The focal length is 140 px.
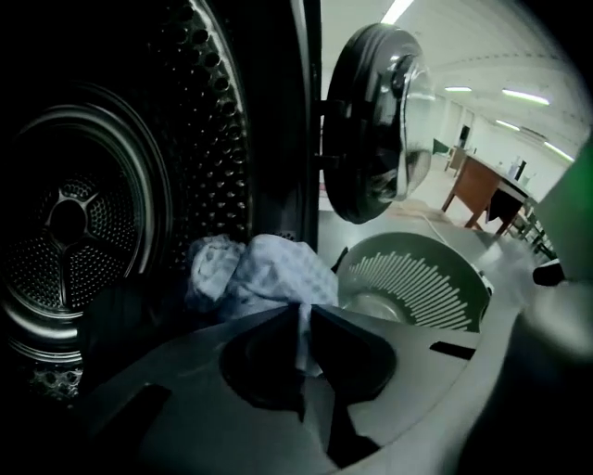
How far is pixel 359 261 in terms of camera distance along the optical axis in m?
0.29

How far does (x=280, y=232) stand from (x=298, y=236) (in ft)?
0.09

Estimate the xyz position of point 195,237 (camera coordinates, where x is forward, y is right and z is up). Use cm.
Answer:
(33.4, -29.0, -0.2)

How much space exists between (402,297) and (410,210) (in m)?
0.91

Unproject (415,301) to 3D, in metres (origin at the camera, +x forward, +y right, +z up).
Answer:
(0.331, 0.350, -0.196)

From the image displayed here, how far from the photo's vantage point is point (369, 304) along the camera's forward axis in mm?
422

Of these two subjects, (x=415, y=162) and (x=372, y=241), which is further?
(x=372, y=241)

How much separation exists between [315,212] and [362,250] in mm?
129

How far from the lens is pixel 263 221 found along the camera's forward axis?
0.20 m

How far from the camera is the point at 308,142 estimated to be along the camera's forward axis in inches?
5.42

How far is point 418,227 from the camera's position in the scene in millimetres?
666

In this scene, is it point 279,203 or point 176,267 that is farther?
point 176,267

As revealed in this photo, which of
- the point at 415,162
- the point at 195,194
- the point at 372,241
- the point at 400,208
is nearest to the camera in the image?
the point at 415,162

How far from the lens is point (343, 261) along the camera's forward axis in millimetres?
229

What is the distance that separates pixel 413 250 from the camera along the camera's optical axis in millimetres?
273

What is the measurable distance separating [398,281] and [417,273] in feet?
0.22

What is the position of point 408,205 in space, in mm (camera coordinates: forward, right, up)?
(1042, 954, 282)

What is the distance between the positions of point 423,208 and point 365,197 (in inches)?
51.98

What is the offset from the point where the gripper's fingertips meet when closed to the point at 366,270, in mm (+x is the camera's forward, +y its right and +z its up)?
(228, 164, -32)

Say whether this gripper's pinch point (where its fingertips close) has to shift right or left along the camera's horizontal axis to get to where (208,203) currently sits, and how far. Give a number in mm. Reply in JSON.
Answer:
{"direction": "left", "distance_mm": 231}

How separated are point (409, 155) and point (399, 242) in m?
0.18

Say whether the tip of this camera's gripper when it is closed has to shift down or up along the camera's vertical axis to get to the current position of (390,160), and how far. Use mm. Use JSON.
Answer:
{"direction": "up", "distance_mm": 167}

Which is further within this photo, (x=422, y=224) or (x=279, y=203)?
(x=422, y=224)

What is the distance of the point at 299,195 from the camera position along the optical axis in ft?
0.59

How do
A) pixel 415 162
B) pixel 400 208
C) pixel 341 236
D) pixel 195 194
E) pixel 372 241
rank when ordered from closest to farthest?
pixel 415 162, pixel 372 241, pixel 195 194, pixel 341 236, pixel 400 208

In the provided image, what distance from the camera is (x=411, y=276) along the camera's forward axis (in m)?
0.32

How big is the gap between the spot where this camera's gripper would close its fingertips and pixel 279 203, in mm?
131
